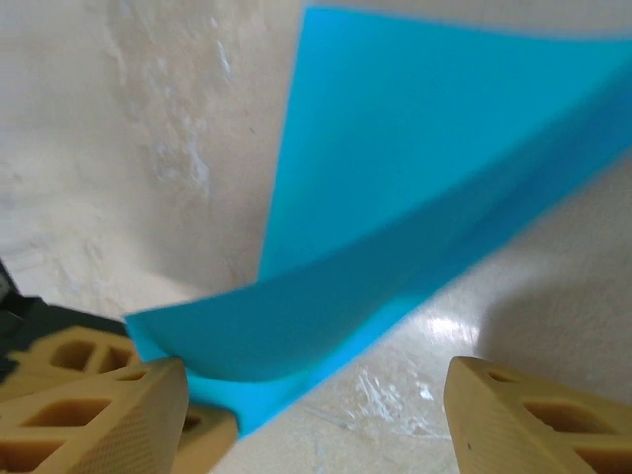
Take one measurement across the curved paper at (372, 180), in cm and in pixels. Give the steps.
Real size ≈ 7.0 cm
Opposite edges: (293, 76), (449, 281)
Size in pixels = √((449 - 293)² + (281 - 76)²) = 258 px
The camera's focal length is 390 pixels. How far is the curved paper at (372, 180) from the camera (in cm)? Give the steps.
Depth = focal length · real size / size in pixels = 390 · 7.0 / 258 = 10.6 cm
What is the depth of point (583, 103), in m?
0.07
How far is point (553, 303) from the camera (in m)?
0.08
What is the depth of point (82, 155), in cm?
22.3
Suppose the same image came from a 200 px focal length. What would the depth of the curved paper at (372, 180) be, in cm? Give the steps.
Depth = focal length · real size / size in pixels = 200 · 7.0 / 258 = 5.4 cm
